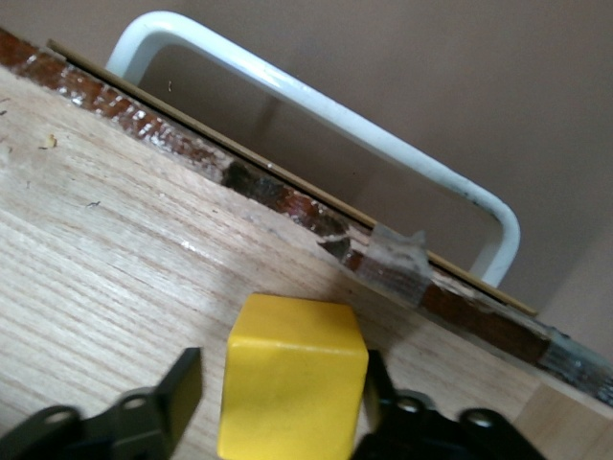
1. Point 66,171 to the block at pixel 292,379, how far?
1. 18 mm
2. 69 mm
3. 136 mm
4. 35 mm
3. 136 mm
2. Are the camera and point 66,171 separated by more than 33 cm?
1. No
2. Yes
1. No
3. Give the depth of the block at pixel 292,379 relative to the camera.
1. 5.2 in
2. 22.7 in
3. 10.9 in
1. 5.2 in
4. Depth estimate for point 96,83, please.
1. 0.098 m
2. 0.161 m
1. 0.098 m
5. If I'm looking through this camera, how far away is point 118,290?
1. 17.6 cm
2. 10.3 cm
1. 17.6 cm
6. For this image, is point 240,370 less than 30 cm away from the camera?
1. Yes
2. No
1. Yes
